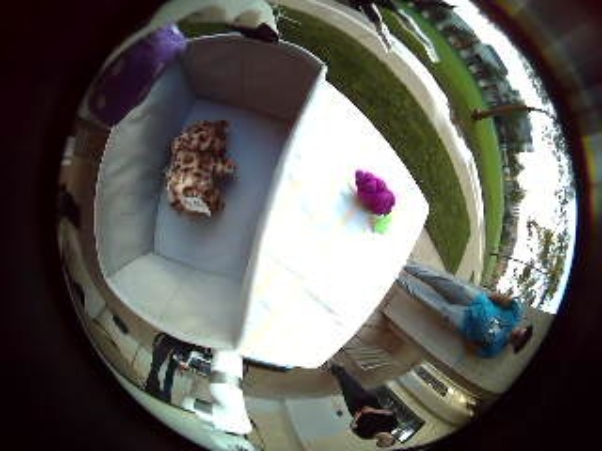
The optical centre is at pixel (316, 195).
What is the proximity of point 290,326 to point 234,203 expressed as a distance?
12.51 inches

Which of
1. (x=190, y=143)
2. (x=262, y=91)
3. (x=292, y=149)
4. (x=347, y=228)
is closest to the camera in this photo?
(x=292, y=149)

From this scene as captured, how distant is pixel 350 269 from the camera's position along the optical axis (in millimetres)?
322

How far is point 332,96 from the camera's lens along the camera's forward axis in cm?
28.1

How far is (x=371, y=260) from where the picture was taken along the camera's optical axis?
0.34 meters

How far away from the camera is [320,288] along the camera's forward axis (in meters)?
0.30

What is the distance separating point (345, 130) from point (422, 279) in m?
1.59

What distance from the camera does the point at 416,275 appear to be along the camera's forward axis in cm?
116.6

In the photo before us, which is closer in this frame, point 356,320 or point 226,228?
point 226,228

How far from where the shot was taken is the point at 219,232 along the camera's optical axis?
218 mm

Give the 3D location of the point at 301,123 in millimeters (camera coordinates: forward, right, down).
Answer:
(107, -10, -70)

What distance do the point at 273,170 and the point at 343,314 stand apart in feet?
1.33

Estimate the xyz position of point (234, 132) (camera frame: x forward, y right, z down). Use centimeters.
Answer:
(21.3, -14.2, -13.3)

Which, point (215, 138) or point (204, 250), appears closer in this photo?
point (215, 138)

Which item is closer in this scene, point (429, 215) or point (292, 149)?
point (292, 149)

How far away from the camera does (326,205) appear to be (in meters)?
0.29

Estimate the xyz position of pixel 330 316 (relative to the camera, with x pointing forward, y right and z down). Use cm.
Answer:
(31.5, 4.3, 29.2)

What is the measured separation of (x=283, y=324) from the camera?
276 mm

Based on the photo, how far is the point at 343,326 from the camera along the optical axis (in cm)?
33.3

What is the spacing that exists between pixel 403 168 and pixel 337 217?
0.26 meters

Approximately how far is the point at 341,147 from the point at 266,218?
10.09 inches

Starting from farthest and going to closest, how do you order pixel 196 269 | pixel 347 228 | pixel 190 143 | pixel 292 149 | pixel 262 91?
1. pixel 347 228
2. pixel 196 269
3. pixel 262 91
4. pixel 190 143
5. pixel 292 149

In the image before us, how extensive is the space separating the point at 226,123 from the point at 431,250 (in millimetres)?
2518
